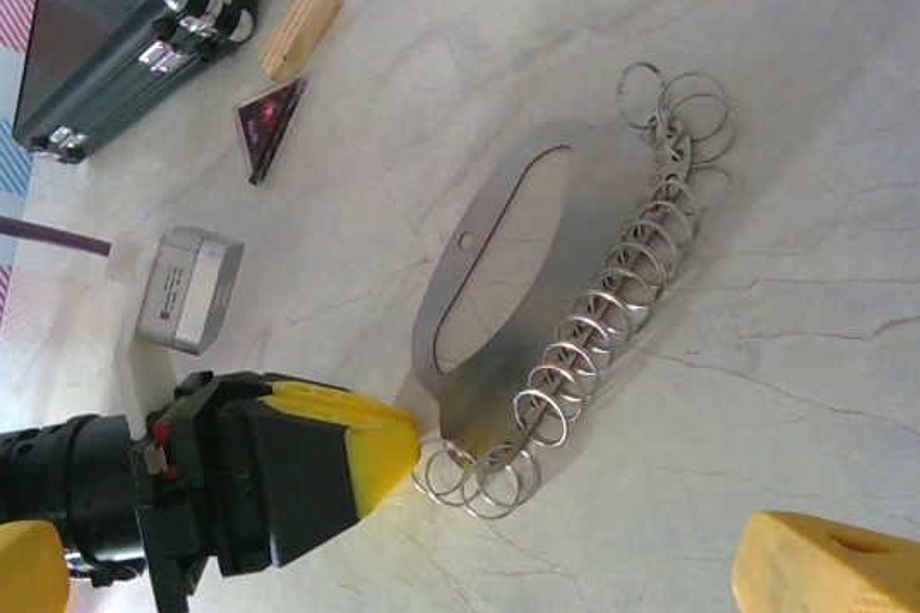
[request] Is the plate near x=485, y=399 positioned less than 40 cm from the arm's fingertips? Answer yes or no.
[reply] yes
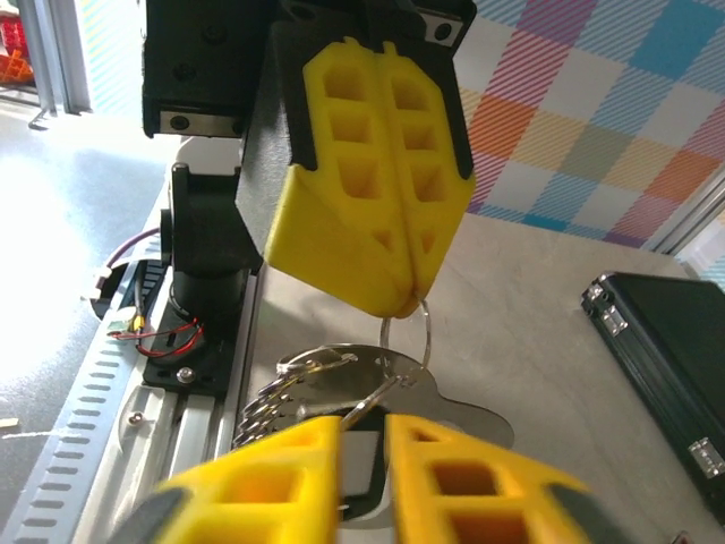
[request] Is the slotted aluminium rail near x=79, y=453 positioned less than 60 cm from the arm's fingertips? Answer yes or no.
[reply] yes
